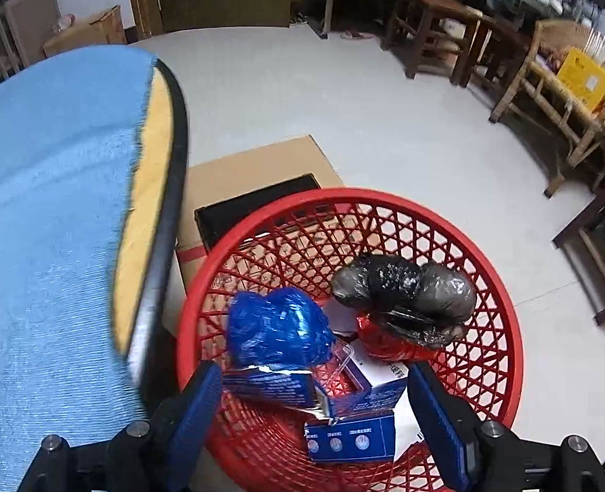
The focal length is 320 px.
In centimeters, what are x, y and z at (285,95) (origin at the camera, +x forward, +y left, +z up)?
(131.7, 7.7, 67.7)

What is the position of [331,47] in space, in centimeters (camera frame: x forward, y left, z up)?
(166.5, -16.3, 121.4)

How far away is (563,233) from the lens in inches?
35.21

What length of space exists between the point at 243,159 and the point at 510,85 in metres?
1.460

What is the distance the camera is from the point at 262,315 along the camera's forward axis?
0.203 metres

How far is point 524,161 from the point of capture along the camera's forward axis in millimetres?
1226

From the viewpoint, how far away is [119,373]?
0.392 feet

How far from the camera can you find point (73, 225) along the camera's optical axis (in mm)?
166

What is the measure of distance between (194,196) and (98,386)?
31.3 centimetres

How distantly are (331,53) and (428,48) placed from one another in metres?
0.548

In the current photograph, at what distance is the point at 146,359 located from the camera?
13.1cm

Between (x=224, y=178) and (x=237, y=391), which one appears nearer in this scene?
(x=237, y=391)

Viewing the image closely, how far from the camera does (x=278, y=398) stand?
0.643 feet

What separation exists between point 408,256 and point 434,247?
0.093 feet

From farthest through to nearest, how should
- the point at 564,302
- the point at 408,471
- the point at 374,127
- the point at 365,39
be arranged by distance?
the point at 365,39, the point at 374,127, the point at 564,302, the point at 408,471

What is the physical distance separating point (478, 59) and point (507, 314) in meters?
2.016

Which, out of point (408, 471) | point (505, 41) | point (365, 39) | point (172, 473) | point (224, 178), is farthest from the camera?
point (365, 39)

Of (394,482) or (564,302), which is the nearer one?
(394,482)

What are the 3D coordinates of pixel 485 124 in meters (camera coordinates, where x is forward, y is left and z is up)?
(1.346, -0.910, 0.644)

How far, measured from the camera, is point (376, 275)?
25.4 cm

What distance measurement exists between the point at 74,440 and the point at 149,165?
171 millimetres

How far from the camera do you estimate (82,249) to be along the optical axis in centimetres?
15.7

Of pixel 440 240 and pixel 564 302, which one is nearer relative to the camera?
pixel 440 240
